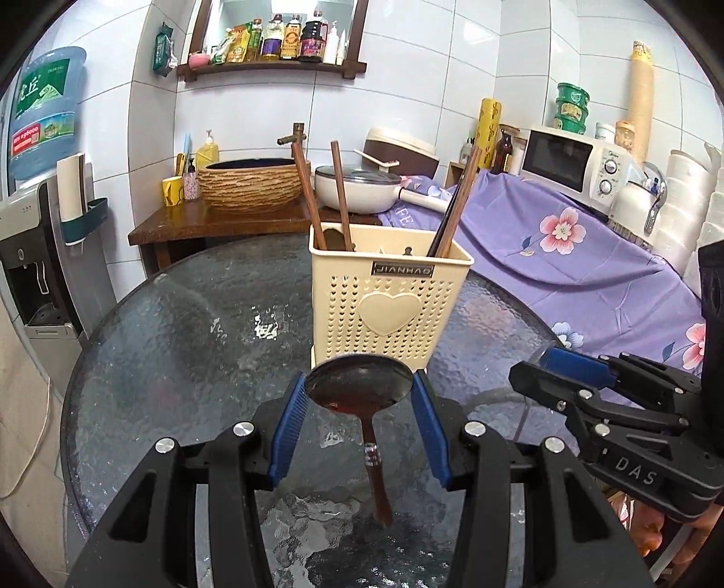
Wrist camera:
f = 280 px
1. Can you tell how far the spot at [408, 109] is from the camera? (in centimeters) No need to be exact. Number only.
103
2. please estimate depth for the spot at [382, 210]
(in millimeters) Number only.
849
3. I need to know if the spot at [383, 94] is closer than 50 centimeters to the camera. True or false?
False
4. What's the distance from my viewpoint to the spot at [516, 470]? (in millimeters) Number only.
63
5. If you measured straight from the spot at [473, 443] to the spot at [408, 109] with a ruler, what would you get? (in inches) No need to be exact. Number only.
53
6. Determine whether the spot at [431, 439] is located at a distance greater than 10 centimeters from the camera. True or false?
False
